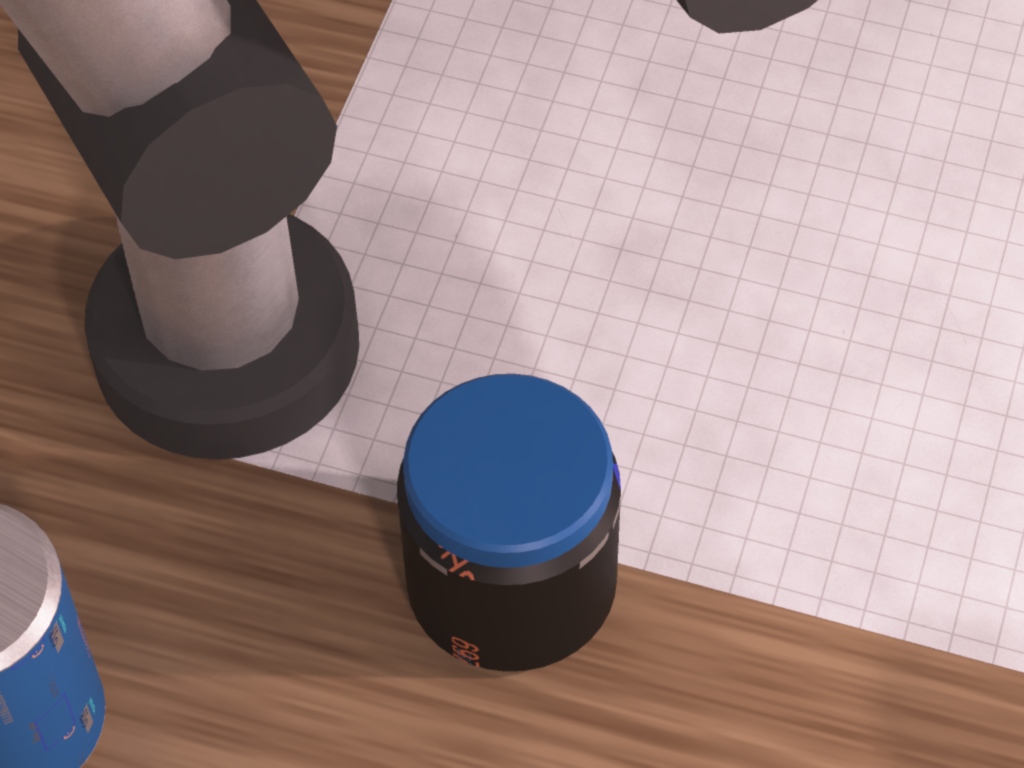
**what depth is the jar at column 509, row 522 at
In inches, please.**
The distance from the camera to the jar at column 509, row 522 comes out to 35.0 in.

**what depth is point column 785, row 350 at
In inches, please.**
The distance from the camera to point column 785, row 350 comes out to 41.1 in.

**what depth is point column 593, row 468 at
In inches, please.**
The distance from the camera to point column 593, row 468 comes out to 35.5 in.

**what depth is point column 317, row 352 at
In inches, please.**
The distance from the camera to point column 317, row 352 comes out to 39.6 in.

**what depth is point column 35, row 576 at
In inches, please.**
The distance from the camera to point column 35, row 576 comes out to 34.1 in.

